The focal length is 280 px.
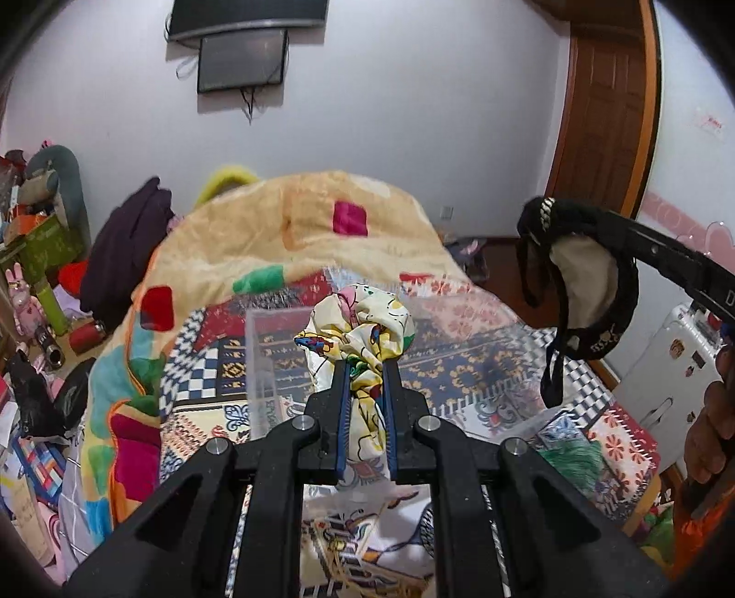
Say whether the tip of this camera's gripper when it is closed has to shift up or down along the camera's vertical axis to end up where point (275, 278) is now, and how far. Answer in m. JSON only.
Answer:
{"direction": "up", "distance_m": 0.065}

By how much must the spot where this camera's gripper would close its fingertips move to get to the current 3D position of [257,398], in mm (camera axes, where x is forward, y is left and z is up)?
(28, 68, -28)

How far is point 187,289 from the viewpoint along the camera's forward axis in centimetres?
45.5

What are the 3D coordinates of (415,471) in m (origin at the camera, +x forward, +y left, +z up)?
(0.064, -0.012, -0.046)

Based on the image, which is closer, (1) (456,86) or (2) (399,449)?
(2) (399,449)

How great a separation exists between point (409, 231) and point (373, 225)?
0.098m

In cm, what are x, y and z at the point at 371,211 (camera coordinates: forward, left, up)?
(67.0, -1.0, 20.9)

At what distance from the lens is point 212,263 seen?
0.528m

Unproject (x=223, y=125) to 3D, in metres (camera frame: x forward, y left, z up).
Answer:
(1.014, 0.671, 0.796)

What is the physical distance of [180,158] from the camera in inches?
40.01

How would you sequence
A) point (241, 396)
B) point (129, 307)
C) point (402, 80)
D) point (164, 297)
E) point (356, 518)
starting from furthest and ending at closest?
point (402, 80) → point (129, 307) → point (164, 297) → point (241, 396) → point (356, 518)

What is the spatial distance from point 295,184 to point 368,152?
2.903 ft

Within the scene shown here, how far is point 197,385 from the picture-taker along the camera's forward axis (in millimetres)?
232

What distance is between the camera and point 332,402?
9.1 centimetres

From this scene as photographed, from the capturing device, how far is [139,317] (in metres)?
0.410

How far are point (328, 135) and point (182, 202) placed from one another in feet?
2.666

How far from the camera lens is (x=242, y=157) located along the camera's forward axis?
1145 mm

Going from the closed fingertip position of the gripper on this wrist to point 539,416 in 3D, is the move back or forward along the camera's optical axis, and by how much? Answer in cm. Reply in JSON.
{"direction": "forward", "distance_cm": 3.7}

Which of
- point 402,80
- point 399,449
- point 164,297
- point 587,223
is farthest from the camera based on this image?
point 402,80

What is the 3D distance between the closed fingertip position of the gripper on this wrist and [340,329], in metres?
0.024

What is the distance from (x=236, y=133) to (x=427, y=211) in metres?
1.187

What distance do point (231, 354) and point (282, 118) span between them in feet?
4.087

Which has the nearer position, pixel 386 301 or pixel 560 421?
pixel 386 301

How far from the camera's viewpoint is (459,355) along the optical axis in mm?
317

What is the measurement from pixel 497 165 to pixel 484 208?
32.6 centimetres

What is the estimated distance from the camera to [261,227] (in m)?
0.569

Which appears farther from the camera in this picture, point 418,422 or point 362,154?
point 362,154
